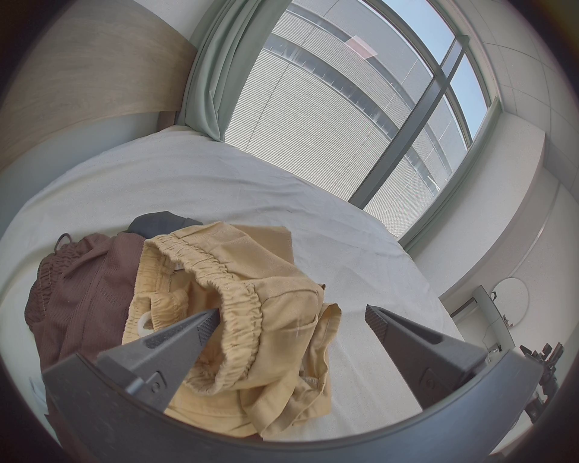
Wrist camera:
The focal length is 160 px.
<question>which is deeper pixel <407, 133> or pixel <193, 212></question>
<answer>pixel <407, 133></answer>
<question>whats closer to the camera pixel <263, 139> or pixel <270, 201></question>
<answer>pixel <270, 201></answer>
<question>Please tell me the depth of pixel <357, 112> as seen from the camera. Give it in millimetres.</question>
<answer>959</answer>
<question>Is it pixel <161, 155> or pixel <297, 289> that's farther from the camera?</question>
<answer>pixel <161, 155></answer>
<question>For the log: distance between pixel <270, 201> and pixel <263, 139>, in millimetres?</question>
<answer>698</answer>
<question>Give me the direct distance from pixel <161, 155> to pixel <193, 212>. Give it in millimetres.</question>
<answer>324</answer>
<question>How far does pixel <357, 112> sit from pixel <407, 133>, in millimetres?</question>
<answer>528</answer>
